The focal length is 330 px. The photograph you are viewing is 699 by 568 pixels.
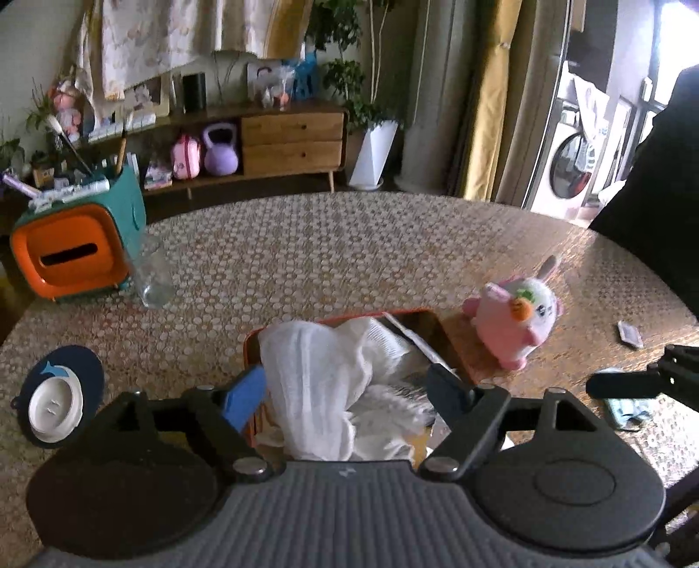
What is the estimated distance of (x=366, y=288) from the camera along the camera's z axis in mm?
431

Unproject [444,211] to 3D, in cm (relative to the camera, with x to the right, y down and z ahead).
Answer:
(19.6, -16.0, 62.2)

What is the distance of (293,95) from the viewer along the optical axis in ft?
5.117

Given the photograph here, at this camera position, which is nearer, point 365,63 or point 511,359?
point 511,359

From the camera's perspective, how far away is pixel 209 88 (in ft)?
4.645

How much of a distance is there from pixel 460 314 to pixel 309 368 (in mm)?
240

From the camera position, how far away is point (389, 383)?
0.253 metres

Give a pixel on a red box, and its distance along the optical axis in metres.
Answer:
[437, 326], 0.304 metres

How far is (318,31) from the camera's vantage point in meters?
1.227

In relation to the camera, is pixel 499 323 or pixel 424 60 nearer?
pixel 499 323

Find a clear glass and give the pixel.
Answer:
(153, 280)

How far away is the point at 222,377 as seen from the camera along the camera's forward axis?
12.14 inches

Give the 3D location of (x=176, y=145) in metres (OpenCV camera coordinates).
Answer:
(-0.820, -0.703, 1.310)

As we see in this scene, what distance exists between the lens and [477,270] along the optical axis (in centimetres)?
47.9

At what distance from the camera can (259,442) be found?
0.700ft

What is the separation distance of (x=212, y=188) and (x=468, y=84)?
1.480 m

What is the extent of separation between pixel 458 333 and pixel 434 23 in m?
1.641

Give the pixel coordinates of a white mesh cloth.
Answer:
(315, 376)

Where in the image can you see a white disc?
(57, 402)

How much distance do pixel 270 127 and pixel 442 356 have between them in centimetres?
143.9

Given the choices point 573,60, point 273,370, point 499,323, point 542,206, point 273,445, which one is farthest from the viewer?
point 542,206
